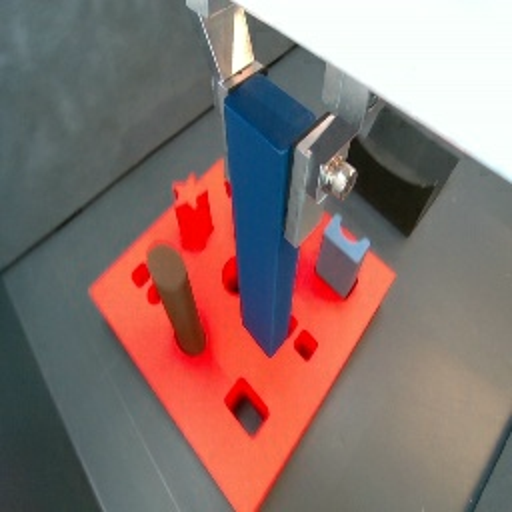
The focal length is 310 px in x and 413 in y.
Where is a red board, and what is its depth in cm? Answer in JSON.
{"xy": [201, 393], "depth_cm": 28.4}
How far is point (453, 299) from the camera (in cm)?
37.1
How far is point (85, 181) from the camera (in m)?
0.432
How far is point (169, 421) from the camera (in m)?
0.321
